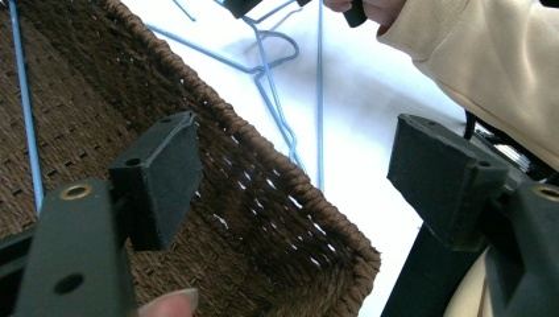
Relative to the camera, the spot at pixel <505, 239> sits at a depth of 2.7 in.
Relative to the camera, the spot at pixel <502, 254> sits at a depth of 2.8 in.
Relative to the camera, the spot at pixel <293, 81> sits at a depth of 13.6 in.
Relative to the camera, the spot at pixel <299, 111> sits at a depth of 12.7 in.
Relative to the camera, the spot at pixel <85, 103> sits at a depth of 9.5 in.
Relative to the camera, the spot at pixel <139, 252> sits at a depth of 7.7 in.
